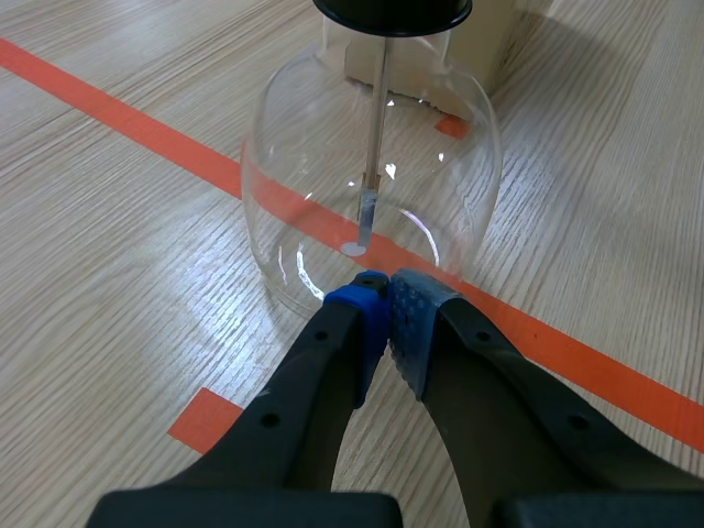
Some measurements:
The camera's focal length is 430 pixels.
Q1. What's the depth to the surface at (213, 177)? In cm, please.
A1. 22.3 cm

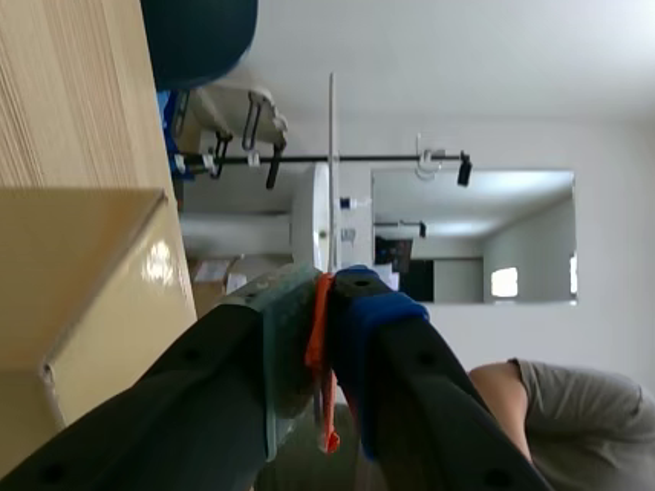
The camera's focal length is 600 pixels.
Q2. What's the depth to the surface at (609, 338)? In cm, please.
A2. 246.3 cm

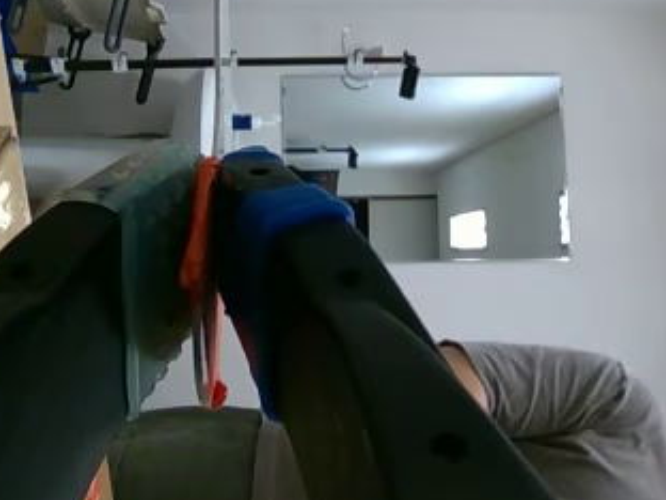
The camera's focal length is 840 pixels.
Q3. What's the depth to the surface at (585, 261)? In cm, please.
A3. 264.9 cm

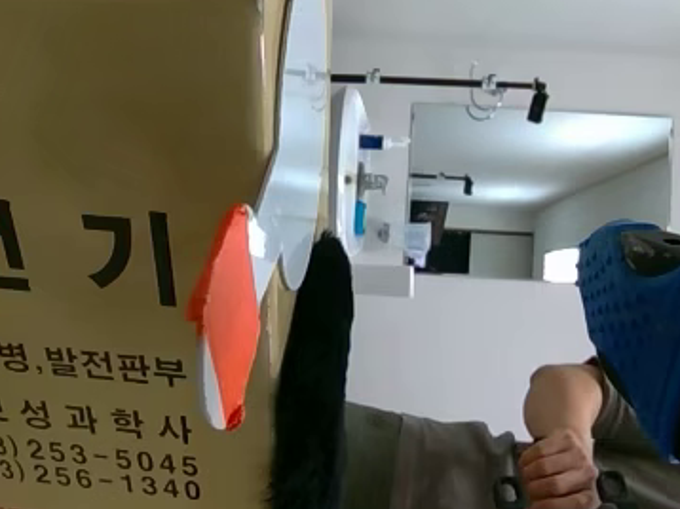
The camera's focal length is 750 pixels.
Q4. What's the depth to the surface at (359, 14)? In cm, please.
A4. 238.9 cm

